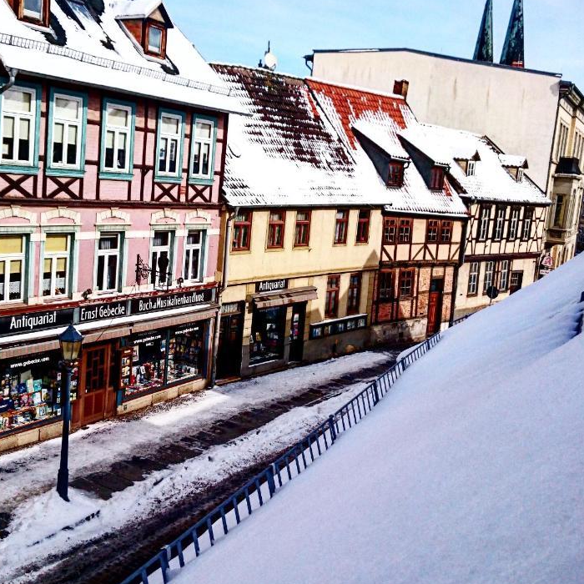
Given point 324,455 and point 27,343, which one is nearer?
point 324,455

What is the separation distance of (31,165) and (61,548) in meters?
7.89

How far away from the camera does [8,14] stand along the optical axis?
14.8m

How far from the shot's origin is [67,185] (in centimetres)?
1571

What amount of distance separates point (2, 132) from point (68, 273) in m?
3.62

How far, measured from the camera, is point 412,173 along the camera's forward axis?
3021 centimetres

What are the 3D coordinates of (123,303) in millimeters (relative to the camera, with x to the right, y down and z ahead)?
(-4329, 289, 17683)

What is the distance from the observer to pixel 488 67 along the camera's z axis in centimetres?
3837

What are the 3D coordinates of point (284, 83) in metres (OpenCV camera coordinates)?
(-0.31, -8.19, 27.02)

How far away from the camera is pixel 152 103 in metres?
17.6

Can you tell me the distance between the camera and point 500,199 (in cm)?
3338

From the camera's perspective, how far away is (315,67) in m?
42.5

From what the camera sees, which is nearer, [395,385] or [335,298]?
[395,385]

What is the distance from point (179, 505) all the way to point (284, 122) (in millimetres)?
16016

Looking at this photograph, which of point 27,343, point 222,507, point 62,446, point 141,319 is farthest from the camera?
point 141,319

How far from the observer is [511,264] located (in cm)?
3591

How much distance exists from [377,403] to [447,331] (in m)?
5.17

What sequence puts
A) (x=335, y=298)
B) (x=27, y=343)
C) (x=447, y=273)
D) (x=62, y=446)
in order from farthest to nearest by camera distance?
(x=447, y=273), (x=335, y=298), (x=27, y=343), (x=62, y=446)

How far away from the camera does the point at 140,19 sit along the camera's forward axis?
17913 mm

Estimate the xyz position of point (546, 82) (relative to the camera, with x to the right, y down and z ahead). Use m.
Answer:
(13.75, -11.37, 37.80)

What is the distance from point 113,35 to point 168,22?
189cm

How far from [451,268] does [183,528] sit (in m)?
22.2

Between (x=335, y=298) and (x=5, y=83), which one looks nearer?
(x=5, y=83)
